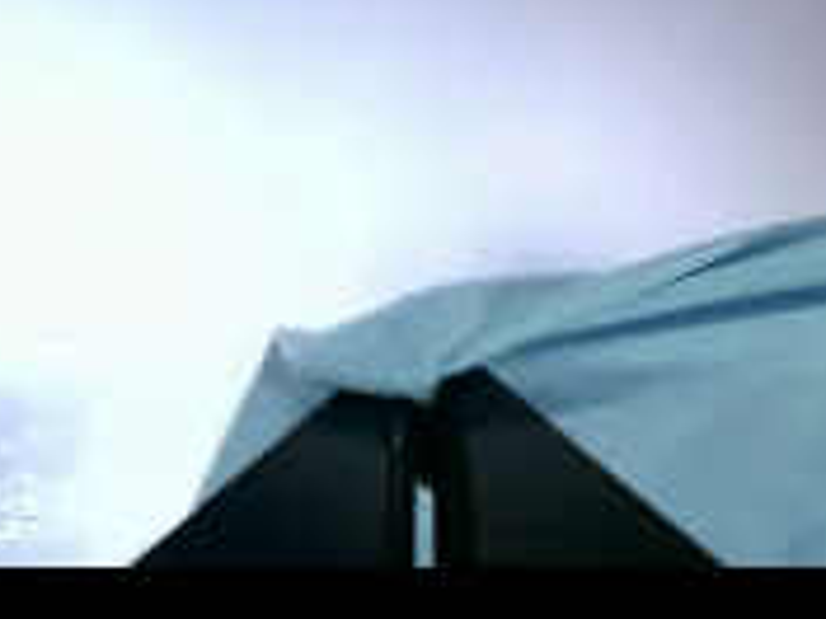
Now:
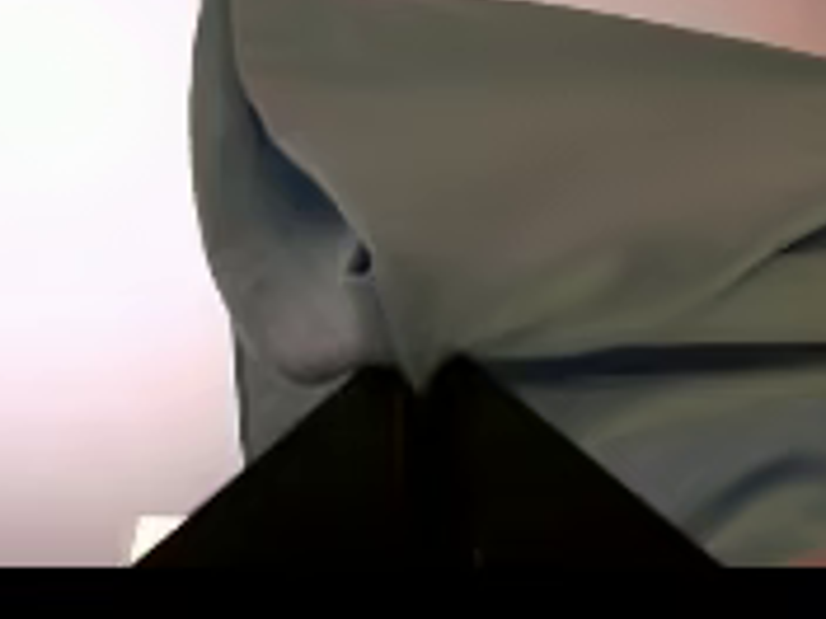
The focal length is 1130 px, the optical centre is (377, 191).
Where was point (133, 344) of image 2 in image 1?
[49, 337]
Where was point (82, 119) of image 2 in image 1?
[1, 180]
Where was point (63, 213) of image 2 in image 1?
out of view
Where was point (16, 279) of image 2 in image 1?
out of view
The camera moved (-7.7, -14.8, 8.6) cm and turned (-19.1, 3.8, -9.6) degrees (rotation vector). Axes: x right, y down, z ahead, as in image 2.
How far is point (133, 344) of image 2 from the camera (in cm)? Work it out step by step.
Match in image 1: (49, 337)
Lens distortion: small
Corrected for the turn = (49, 337) rotated by (19.1, -3.8, 9.6) degrees = (-31, -110)
Shift in y = -110 - 344 = -454 px
Pixels from centre = -110 - 191 = -301 px
Depth = (focal length × move down - pixels from centre × move ahead) / shift = (1130 × (-14.8) - (-301) × 8.6) / (-454) = (-16724 - (-2588.6)) / (-454) = -14135.4 / (-454) = 31.1 cm
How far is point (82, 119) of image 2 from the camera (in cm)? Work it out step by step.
Match in image 1: (1, 180)
Lens distortion: small
Corrected for the turn = (1, 180) rotated by (19.1, -3.8, 9.6) degrees = (-74, -295)
Shift in y = -295 - 119 = -414 px
Pixels from centre = -295 - 191 = -486 px
Depth = (focal length × move down - pixels from centre × move ahead) / shift = (1130 × (-14.8) - (-486) × 8.6) / (-414) = (-16724 - (-4179.6)) / (-414) = -12544.4 / (-414) = 30.3 cm
